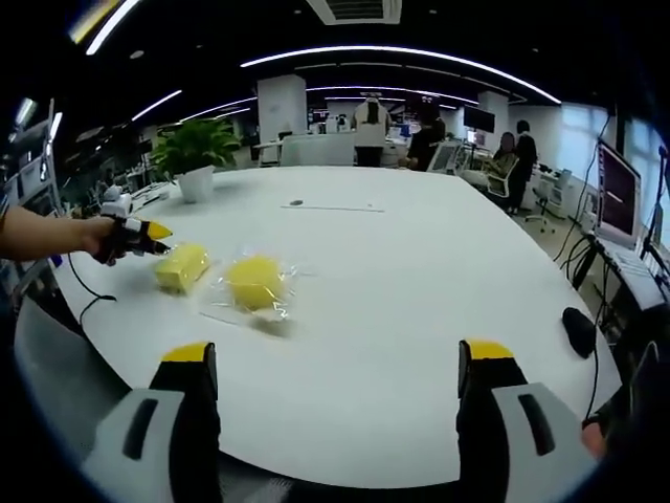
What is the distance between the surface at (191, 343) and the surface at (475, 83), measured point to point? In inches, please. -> 245.5 inches
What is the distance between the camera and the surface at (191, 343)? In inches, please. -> 8.7 inches
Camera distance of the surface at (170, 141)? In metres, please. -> 0.546 metres
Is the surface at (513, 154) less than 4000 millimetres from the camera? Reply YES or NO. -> YES
